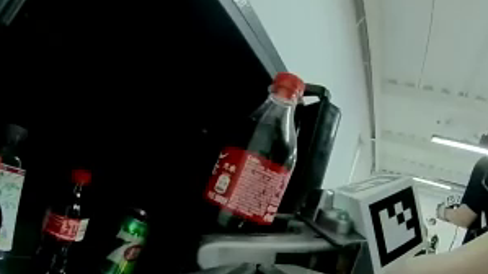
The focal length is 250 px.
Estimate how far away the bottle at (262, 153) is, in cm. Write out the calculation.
True size ≈ 4.8 cm
Endpoints: (234, 143), (292, 164)
Size in pixels = sqrt((292 - 234)^2 + (164 - 143)^2) = 62 px
Distance from the camera = focal length * true size / size in pixels = 250 * 4.8 / 62 = 19.4 cm
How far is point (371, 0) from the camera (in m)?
1.813
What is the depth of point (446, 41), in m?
2.001
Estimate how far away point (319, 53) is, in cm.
149.4
